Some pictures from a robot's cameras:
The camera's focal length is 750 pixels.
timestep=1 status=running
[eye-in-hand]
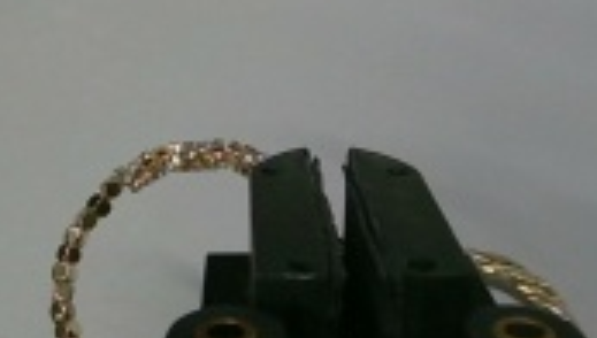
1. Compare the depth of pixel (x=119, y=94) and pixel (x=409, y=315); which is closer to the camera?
pixel (x=409, y=315)
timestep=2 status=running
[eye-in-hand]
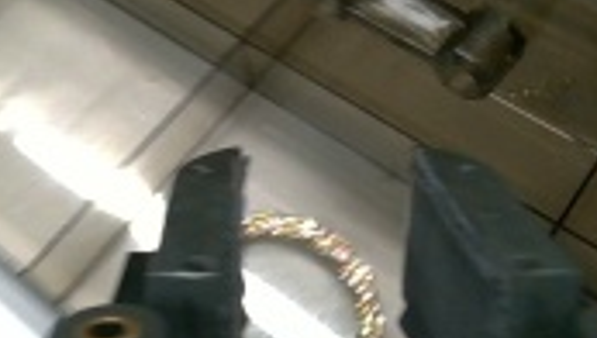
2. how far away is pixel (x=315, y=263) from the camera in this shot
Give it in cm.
15.3
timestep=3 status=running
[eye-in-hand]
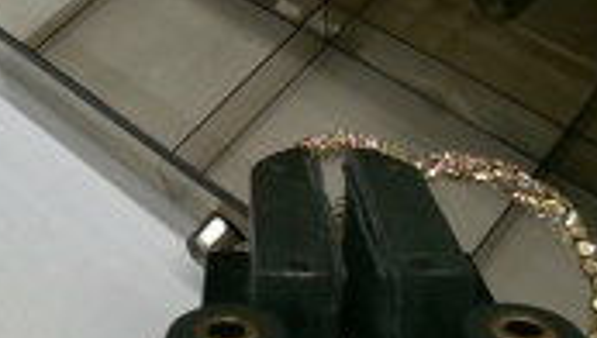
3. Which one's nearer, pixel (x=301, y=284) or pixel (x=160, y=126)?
pixel (x=301, y=284)
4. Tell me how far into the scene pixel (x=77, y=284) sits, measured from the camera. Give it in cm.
18.6
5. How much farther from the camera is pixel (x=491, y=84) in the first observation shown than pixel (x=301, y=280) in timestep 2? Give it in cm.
2.3
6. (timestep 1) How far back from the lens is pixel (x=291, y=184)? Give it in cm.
9.5
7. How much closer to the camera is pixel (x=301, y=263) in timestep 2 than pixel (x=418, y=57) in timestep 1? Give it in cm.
2.7
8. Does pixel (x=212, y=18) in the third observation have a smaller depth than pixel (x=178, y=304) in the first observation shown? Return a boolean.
False
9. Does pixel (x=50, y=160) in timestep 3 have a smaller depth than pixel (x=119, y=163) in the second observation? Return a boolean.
False
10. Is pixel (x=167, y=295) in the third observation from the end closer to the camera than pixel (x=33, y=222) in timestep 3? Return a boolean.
True
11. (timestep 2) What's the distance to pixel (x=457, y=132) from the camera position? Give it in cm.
14.5
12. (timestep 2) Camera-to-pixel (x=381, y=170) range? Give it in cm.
16.3
